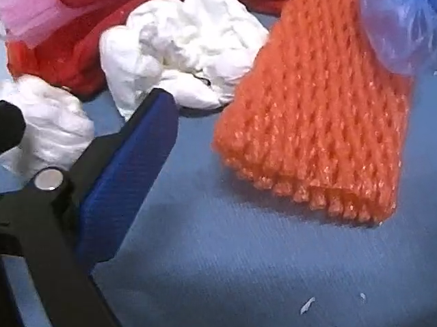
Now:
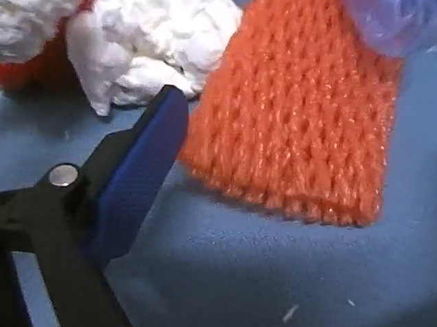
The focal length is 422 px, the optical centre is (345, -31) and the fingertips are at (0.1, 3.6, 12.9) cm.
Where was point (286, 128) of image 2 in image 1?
[312, 126]
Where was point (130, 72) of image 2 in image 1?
[161, 83]
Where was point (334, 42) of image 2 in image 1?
[352, 58]
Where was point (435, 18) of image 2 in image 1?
out of view
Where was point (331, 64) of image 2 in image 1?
[350, 76]
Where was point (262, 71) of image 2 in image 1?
[290, 76]
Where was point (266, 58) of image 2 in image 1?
[293, 65]
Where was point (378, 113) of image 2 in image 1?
[393, 121]
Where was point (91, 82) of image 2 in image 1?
[122, 91]
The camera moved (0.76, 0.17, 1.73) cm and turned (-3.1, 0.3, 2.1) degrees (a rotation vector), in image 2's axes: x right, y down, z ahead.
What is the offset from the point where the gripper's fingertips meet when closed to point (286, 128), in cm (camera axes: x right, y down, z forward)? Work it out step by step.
Match in image 1: (312, 126)
Lens distortion: large, but it has little effect on this depth
Without the rotation = (312, 126) rotated by (3.1, -0.3, -2.1) degrees = (316, 102)
Disparity in x = 316 - 286 = 30 px
Pixels from centre = 316 - 345 = -29 px
Depth = (focal length * move right - pixels from centre * move ahead) / disparity = (422 * 0.76 - (-29) * 1.73) / 30 = (320.72 - (-50.17)) / 30 = 370.89 / 30 = 12.4 cm
Right of the camera ≈ -1.9 cm
Down from the camera ≈ 5.0 cm
Offset = (right, down, depth) - fingertips = (-1.9, 5.0, 12.4) - (0.1, 3.6, 12.9) = (-2.0, 1.4, -0.5) cm
Between the fingers? maybe
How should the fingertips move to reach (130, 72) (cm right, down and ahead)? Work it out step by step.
Match in image 1: (161, 83)
Lens distortion: too large to triangulate
Estimated depth ≈ 14.9 cm
Right of the camera ≈ -8.6 cm
Down from the camera ≈ 4.1 cm
Offset = (right, down, depth) - fingertips = (-8.6, 4.1, 14.9) - (0.1, 3.6, 12.9) = (-8.7, 0.5, 2.0) cm
Between the fingers? no
